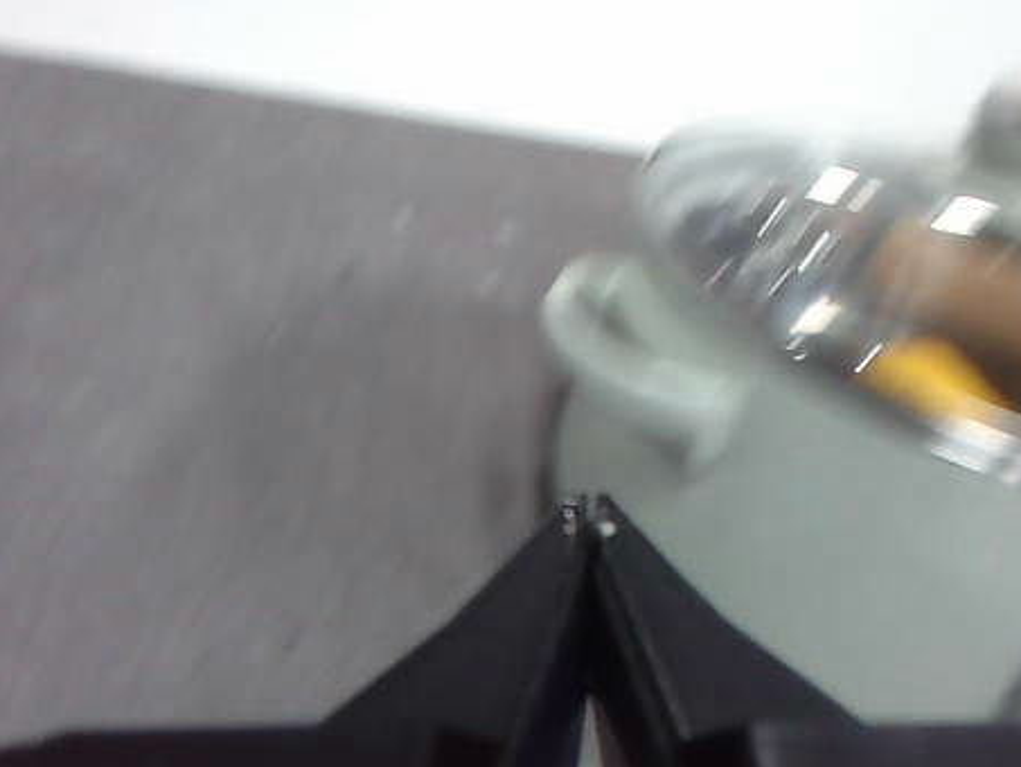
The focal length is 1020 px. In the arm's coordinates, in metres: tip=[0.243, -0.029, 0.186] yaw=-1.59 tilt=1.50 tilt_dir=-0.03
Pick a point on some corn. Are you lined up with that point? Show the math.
Corn: pixel (927, 373)
Going straight down, the gripper lands: below the picture
Error right in the picture ≈ 0.148 m
Error up in the picture ≈ 0.240 m
Picture right, in the arm's axes = (cos(yaw), sin(yaw)) = (cos(-1.59), sin(-1.59)) = (-0.019, -1.000)
Picture up, in the arm's axes = (-sin(yaw), cos(yaw)) = (1.000, -0.019)
Move = error right × picture right + error up × picture up = 0.148 × (-0.019, -1.000) + 0.240 × (1.000, -0.019) = (0.237, -0.153) m
Target = tip + move = (0.243, -0.029) + (0.237, -0.153) = (0.480, -0.182) m
Length of the move = √(0.237² + (-0.153)²) = 0.282 m
Lined up (within 0.02 m)? 0.282 ≥ 0.02, so no
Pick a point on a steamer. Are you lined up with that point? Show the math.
Steamer: pixel (817, 524)
Going straight down, the gripper lands: below the picture
Error right in the picture ≈ 0.075 m
Error up in the picture ≈ 0.110 m
Picture right, in the arm's axes = (cos(yaw), sin(yaw)) = (cos(-1.59), sin(-1.59)) = (-0.019, -1.000)
Picture up, in the arm's axes = (-sin(yaw), cos(yaw)) = (1.000, -0.019)
Move = error right × picture right + error up × picture up = 0.075 × (-0.019, -1.000) + 0.110 × (1.000, -0.019) = (0.109, -0.077) m
Target = tip + move = (0.243, -0.029) + (0.109, -0.077) = (0.352, -0.106) m
Length of the move = √(0.109² + (-0.077)²) = 0.133 m
Lined up (within 0.02 m)? 0.133 ≥ 0.02, so no
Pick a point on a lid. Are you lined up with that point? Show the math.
Lid: pixel (931, 262)
Going straight down, the gripper lands: below the picture
Error right in the picture ≈ 0.152 m
Error up in the picture ≈ 0.280 m
Picture right, in the arm's axes = (cos(yaw), sin(yaw)) = (cos(-1.59), sin(-1.59)) = (-0.019, -1.000)
Picture up, in the arm's axes = (-sin(yaw), cos(yaw)) = (1.000, -0.019)
Move = error right × picture right + error up × picture up = 0.152 × (-0.019, -1.000) + 0.280 × (1.000, -0.019) = (0.277, -0.157) m
Target = tip + move = (0.243, -0.029) + (0.277, -0.157) = (0.520, -0.186) m
Length of the move = √(0.277² + (-0.157)²) = 0.318 m
Lined up (within 0.02 m)? 0.318 ≥ 0.02, so no
